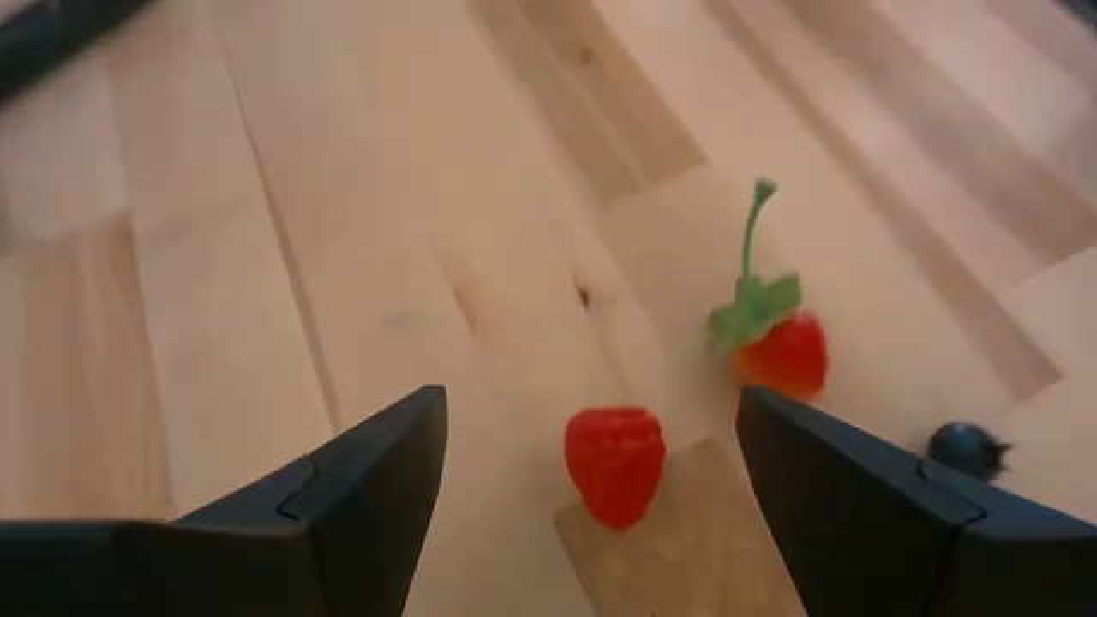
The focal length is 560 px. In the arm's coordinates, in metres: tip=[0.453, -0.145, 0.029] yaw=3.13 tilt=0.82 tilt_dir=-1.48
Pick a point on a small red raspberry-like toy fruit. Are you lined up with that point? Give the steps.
Small red raspberry-like toy fruit: pixel (612, 461)
Going straight down, the gripper lands at: (605, 429)
Error right in the image ≈ 0.001 m
Error up in the image ≈ -0.007 m
Image right, in the arm's axes = (cos(yaw), sin(yaw)) = (cos(3.13), sin(3.13)) = (-1.000, 0.012)
Image up, in the arm's axes = (-sin(yaw), cos(yaw)) = (-0.012, -1.000)
Move = error right × image right + error up × image up = 0.001 × (-1.000, 0.012) + (-0.007) × (-0.012, -1.000) = (-0.001, 0.007) m
Target = tip + move = (0.453, -0.145) + (-0.001, 0.007) = (0.452, -0.138) m
Distance to move = √((-0.001)² + 0.007²) = 0.007 m
Lined up (within 0.02 m)? 0.007 < 0.02, so yes
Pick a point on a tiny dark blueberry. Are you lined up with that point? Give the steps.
Tiny dark blueberry: pixel (965, 449)
Going straight down, the gripper lands at: (605, 429)
Error right in the image ≈ 0.081 m
Error up in the image ≈ -0.004 m
Image right, in the arm's axes = (cos(yaw), sin(yaw)) = (cos(3.13), sin(3.13)) = (-1.000, 0.012)
Image up, in the arm's axes = (-sin(yaw), cos(yaw)) = (-0.012, -1.000)
Move = error right × image right + error up × image up = 0.081 × (-1.000, 0.012) + (-0.004) × (-0.012, -1.000) = (-0.081, 0.005) m
Target = tip + move = (0.453, -0.145) + (-0.081, 0.005) = (0.372, -0.140) m
Distance to move = √((-0.081)² + 0.005²) = 0.081 m
Lined up (within 0.02 m)? 0.081 ≥ 0.02, so no
